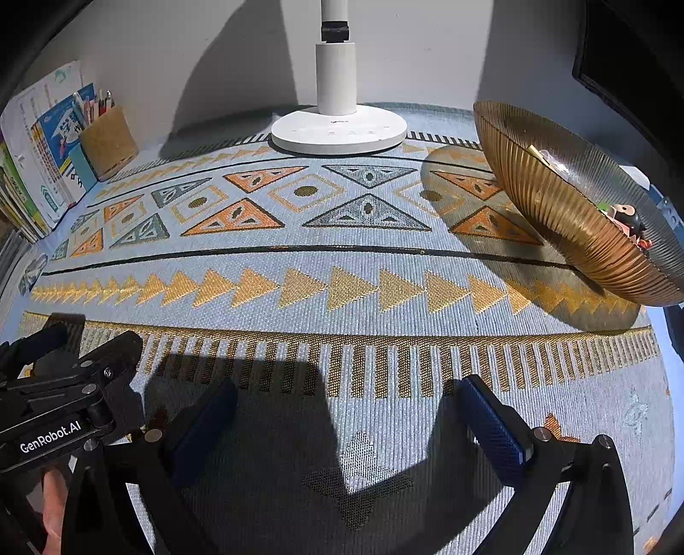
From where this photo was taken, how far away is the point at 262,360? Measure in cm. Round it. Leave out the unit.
12

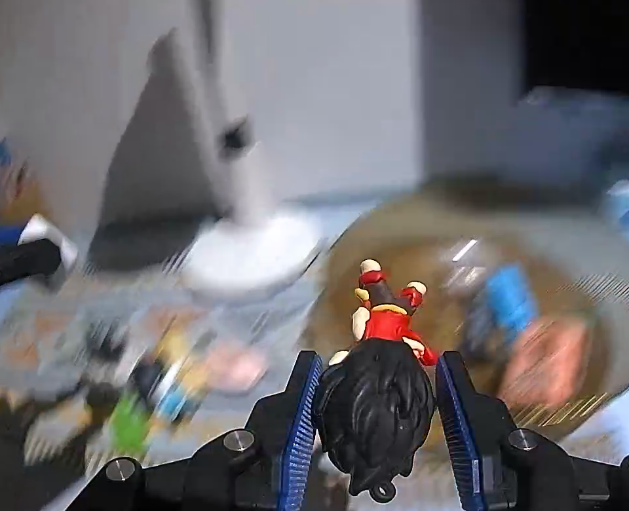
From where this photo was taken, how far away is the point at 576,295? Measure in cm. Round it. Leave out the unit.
31

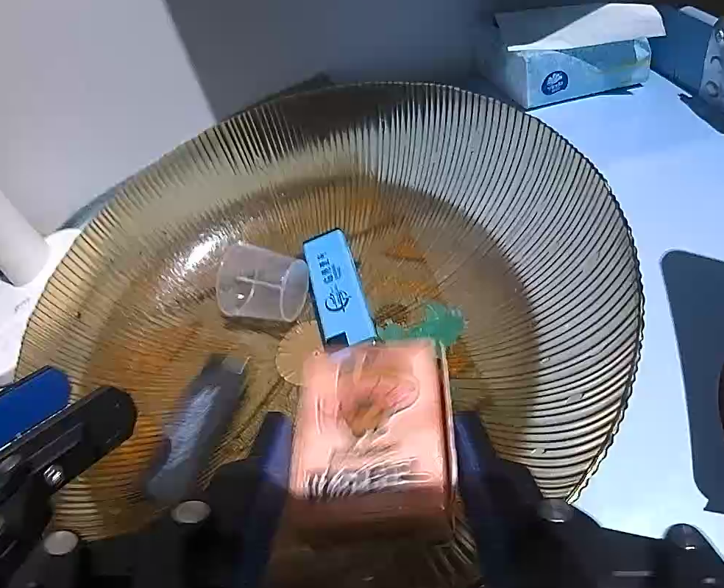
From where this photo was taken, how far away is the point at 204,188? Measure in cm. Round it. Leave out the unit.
26

